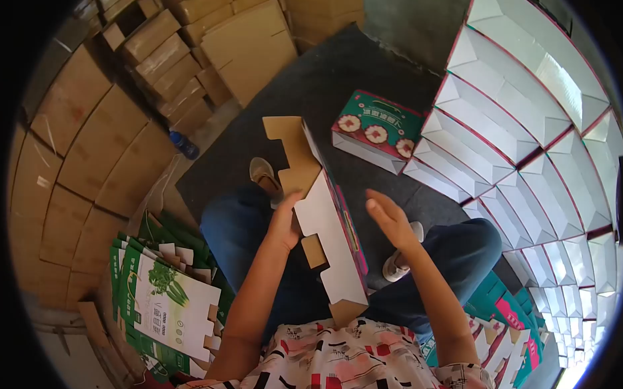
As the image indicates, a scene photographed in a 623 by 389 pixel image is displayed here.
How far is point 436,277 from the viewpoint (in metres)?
0.277

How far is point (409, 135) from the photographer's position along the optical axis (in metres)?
0.743

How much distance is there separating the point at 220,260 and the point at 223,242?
4.8cm

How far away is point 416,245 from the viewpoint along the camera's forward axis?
309 mm

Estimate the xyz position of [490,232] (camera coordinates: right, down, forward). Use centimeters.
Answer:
(35.0, 7.0, 28.2)

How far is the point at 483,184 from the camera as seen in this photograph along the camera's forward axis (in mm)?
559

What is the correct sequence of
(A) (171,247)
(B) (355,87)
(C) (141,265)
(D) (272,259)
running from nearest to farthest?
(D) (272,259) < (C) (141,265) < (A) (171,247) < (B) (355,87)

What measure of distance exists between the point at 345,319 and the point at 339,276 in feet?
0.298

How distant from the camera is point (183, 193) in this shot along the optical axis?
852 millimetres

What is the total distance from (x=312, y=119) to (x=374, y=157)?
0.443 meters

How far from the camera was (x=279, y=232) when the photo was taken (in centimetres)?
34.4

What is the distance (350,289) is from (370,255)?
1.256 feet

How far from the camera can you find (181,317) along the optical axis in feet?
1.733

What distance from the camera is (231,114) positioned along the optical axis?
99.1cm

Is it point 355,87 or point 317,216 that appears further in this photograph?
point 355,87

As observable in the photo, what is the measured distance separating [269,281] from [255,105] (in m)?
0.958

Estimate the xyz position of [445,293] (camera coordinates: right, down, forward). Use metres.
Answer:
(0.227, 0.167, 0.263)

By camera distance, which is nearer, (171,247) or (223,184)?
(171,247)

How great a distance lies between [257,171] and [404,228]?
0.629 m

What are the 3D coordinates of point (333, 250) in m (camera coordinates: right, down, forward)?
(0.041, 0.107, 0.378)

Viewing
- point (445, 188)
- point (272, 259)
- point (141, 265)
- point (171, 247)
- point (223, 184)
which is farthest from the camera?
point (223, 184)

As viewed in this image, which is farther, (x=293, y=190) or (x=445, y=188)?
(x=445, y=188)

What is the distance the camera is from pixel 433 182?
0.759 metres
